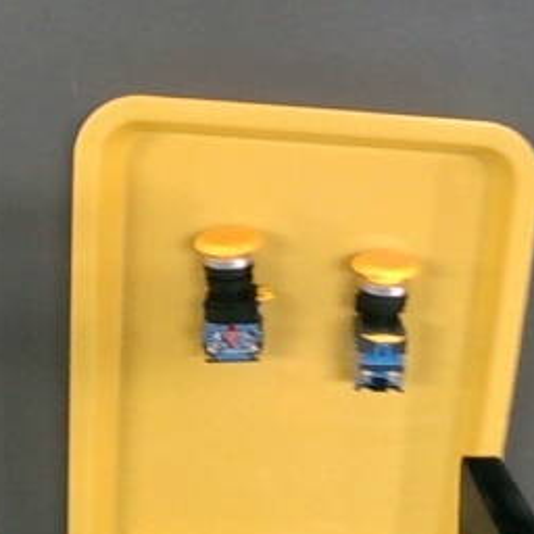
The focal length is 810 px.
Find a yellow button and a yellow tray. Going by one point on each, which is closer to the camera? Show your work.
Yellow button: at (224, 240), depth ≈ 48.2 cm
Yellow tray: at (261, 489), depth ≈ 53.6 cm
Comparison: 48.2 < 53.6
Closer to the camera: yellow button
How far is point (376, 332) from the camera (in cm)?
47.1
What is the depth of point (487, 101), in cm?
47.9
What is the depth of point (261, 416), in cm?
52.4
